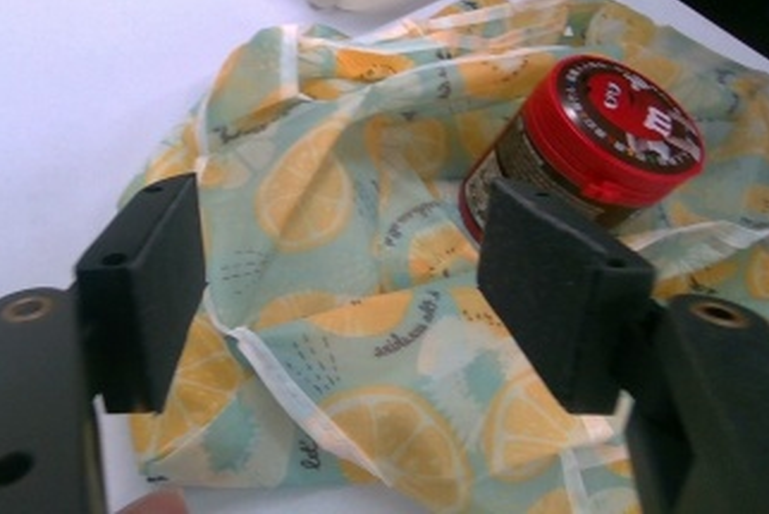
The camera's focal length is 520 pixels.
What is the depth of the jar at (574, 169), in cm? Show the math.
True size: about 5.6 cm
Endpoints: (513, 117), (629, 216)
Apparent size = sqrt((629 - 513)^2 + (216 - 117)^2) = 153 px
Distance = focal length * true size / apparent size = 520 * 5.6 / 153 = 19.0 cm
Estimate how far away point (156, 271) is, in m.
0.082
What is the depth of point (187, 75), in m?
0.253
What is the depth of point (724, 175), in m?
0.244
